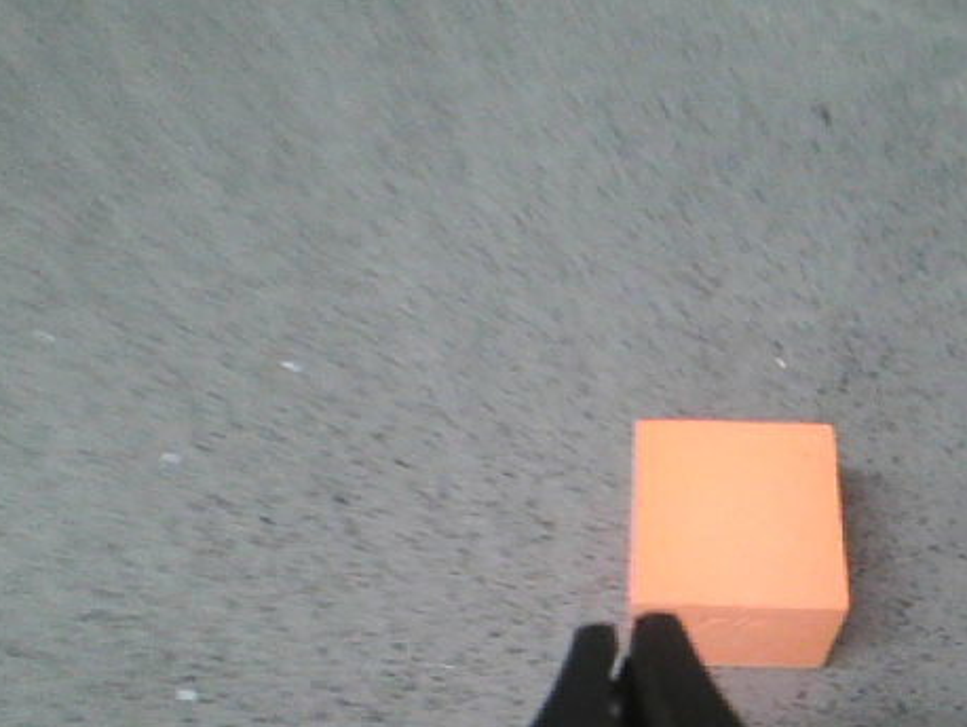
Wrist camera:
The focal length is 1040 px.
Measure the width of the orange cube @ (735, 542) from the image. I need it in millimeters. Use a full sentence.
The physical width of the orange cube @ (735, 542) comes out to 62 millimetres.
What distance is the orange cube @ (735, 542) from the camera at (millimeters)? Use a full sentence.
The picture puts the orange cube @ (735, 542) at a depth of 301 millimetres.
